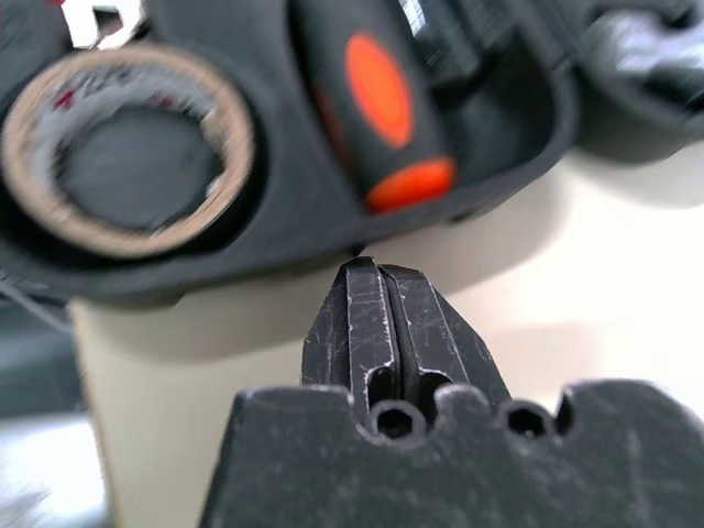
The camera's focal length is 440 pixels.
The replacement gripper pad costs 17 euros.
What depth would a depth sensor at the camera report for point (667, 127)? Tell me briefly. Approximately 11.9 centimeters.
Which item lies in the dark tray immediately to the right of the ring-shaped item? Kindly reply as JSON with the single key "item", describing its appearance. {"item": "black and orange handle"}
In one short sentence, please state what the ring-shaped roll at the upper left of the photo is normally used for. A roll of tape is normally used for sticking, sealing or binding things together.
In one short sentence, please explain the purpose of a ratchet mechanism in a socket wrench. It allows the wrench to turn a fastener in one direction while swinging back freely in the other.
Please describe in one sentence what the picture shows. The picture shows a dark gripper with closed, scratched fingers over a pale surface, facing a dark tray that holds a roll of tape and a black and orange handled object.
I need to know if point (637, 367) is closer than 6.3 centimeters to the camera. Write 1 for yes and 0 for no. 0
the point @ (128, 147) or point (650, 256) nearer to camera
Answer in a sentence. The nearer one is the point @ (128, 147).
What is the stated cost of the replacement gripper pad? 17 euros
